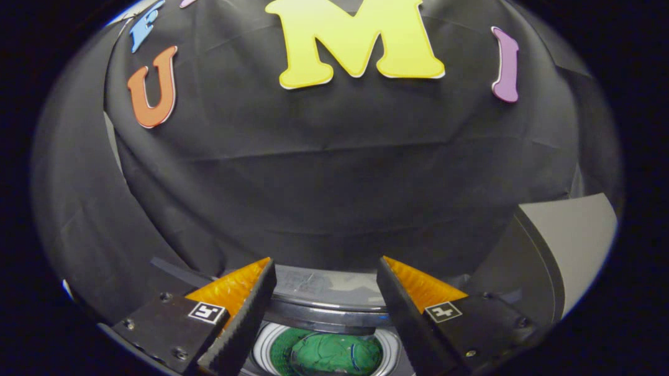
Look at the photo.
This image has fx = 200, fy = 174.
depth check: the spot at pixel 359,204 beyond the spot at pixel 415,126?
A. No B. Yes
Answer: B
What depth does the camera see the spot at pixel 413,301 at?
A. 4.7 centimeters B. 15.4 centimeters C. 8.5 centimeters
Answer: C
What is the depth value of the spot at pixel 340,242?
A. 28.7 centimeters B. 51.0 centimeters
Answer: B
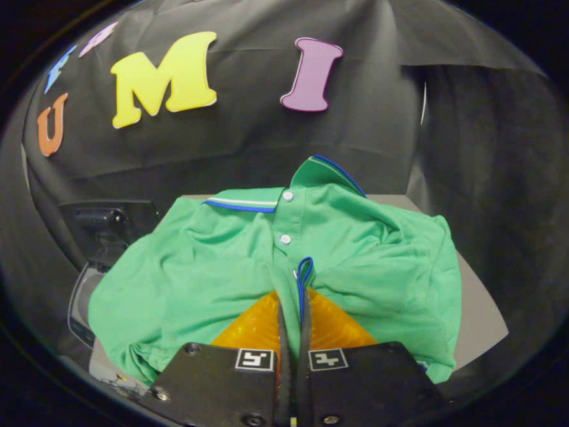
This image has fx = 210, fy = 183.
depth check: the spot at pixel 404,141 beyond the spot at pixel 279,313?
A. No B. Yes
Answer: B
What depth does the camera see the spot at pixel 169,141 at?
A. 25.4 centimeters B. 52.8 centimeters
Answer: B
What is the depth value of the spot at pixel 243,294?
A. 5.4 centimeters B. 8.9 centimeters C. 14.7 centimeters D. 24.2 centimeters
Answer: C
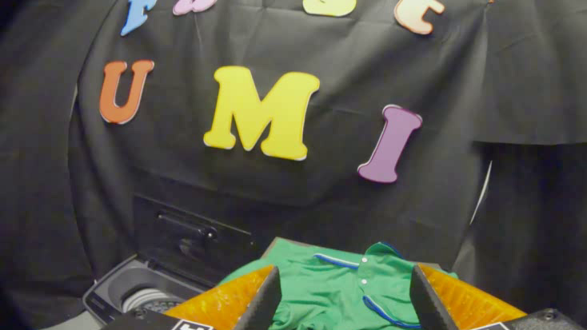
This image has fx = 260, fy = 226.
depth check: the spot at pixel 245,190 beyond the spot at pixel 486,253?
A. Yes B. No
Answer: A
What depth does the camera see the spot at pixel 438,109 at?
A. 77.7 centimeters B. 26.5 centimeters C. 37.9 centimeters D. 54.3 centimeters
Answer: A
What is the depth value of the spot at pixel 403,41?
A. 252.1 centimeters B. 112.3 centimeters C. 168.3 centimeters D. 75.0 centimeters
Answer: D
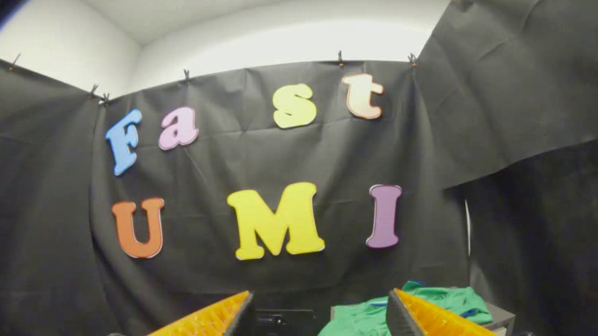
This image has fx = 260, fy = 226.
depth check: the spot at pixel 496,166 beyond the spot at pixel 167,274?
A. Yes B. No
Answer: B
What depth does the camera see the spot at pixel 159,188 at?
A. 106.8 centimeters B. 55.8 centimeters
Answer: A
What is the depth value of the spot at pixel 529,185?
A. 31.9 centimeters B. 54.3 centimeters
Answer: B
